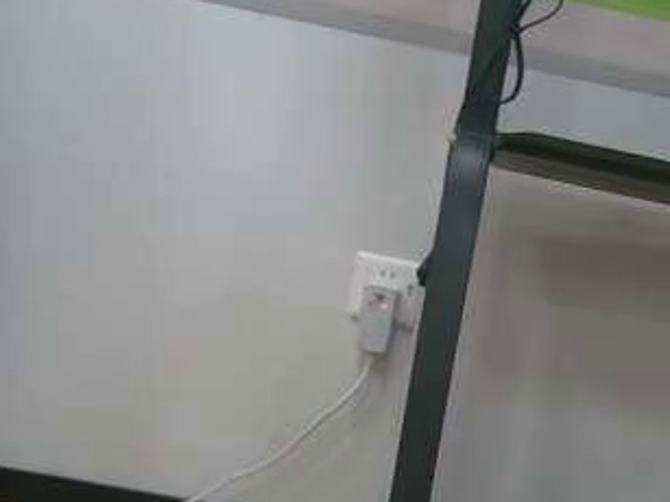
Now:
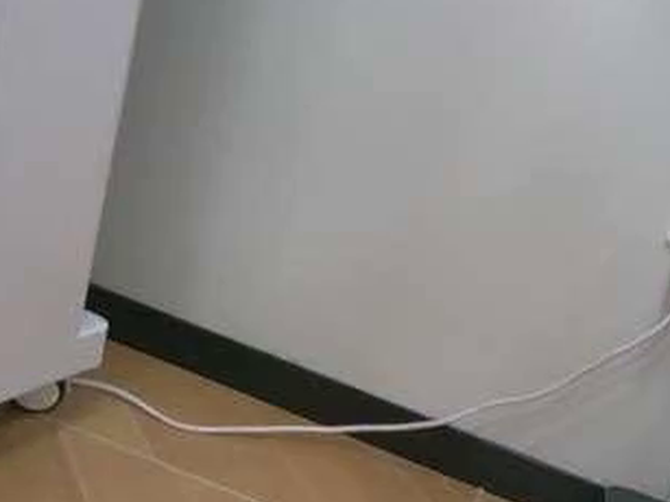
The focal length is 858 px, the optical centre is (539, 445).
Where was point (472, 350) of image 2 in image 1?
[209, 434]
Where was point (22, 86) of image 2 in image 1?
out of view
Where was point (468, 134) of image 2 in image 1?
[162, 255]
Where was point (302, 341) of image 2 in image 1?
[58, 455]
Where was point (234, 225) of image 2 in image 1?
out of view
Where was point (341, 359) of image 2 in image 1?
[97, 463]
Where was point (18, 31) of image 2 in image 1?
out of view
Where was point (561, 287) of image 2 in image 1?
[272, 367]
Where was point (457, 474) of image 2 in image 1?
out of view
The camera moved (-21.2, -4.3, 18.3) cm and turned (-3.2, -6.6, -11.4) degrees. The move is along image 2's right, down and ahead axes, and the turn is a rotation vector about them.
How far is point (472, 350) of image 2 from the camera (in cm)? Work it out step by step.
In image 1: (209, 434)
Lens distortion: small
Corrected for the turn = (209, 434) rotated by (3.2, 6.6, 11.4) degrees = (329, 334)
Disparity in x = 329 − 472 = -143 px
Pixels from centre = 329 − 539 = -210 px
Depth = (focal length × move right − pixels from centre × move ahead) / disparity = (858 × (-21.2) − (-210) × 18.3) / (-143) = (-18189.6 − (-3843)) / (-143) = -14346.6 / (-143) = 100.3 cm
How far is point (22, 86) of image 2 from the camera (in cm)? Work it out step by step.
In image 1: out of view, so can't triangulate
Estimated depth ≈ 58.9 cm
